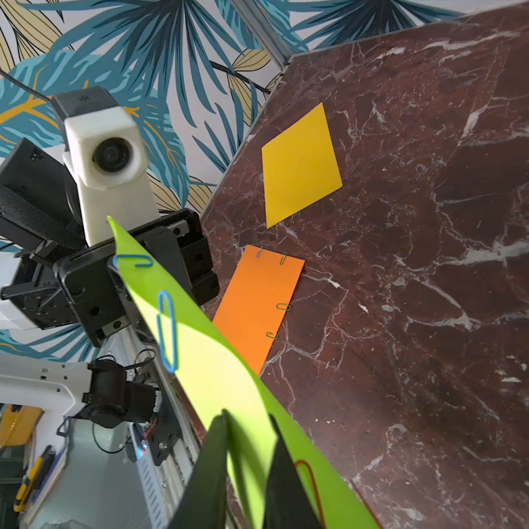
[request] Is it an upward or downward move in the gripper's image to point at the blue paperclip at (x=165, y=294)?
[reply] Up.
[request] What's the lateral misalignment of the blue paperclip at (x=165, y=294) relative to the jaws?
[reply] 0.029 m to the left.
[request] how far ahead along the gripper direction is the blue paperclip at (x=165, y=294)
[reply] 0.030 m.
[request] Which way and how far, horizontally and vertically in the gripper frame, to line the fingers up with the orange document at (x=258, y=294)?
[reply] 0.026 m to the right, 0.181 m down.
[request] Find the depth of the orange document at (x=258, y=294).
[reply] 0.497 m.
